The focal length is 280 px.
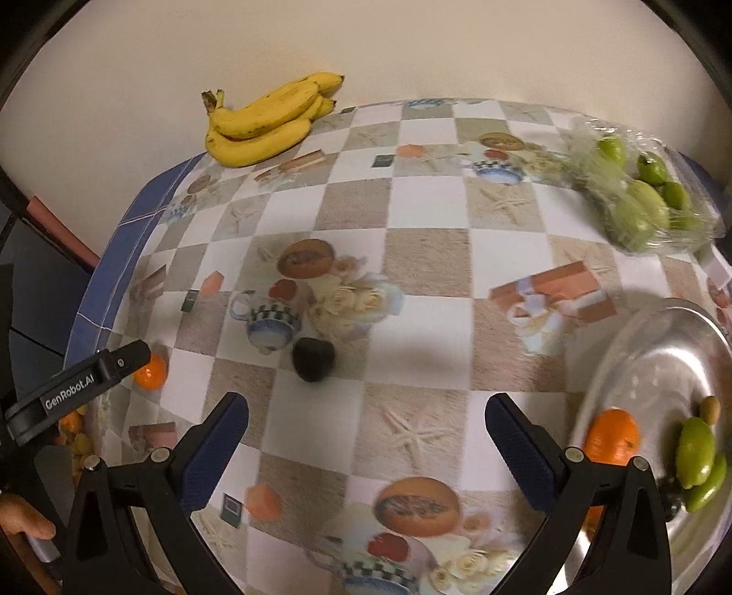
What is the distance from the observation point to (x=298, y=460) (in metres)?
0.164

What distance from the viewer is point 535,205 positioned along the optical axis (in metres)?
0.194

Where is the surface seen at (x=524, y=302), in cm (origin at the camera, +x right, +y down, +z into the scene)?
(10.8, -0.8, 16.8)

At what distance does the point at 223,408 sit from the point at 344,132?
0.343m

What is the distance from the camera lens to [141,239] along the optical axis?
0.353 m

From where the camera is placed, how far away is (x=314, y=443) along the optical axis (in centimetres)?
16.7

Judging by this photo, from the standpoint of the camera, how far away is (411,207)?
8.72 inches

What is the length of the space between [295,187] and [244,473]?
0.270 meters

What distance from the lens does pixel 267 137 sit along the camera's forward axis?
0.979 ft

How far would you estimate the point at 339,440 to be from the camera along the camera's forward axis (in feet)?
0.538

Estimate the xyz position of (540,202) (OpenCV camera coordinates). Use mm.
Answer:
(152, -97, 194)

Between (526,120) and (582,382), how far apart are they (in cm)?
30.5

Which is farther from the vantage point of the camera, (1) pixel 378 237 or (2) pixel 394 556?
(1) pixel 378 237

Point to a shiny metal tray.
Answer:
(659, 366)

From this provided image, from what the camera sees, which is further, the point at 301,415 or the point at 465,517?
the point at 301,415

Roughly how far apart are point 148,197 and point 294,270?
1.651ft

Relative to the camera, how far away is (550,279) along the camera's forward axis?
16.8cm

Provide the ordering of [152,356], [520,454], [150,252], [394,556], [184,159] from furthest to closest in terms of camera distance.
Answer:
[184,159] → [150,252] → [152,356] → [394,556] → [520,454]
